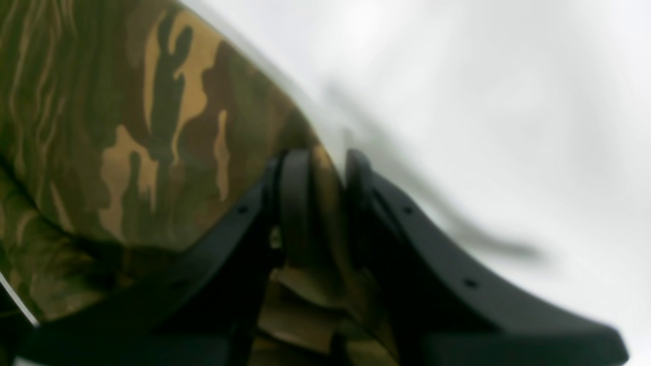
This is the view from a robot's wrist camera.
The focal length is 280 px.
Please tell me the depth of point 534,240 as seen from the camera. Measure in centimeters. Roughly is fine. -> 11
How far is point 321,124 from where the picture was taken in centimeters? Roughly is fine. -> 13
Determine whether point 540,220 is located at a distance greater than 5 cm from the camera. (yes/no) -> yes
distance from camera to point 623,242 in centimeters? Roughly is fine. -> 10
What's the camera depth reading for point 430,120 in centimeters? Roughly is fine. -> 11
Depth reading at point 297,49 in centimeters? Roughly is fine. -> 13
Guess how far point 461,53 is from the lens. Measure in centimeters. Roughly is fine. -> 11
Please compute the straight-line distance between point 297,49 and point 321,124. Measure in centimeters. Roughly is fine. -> 4
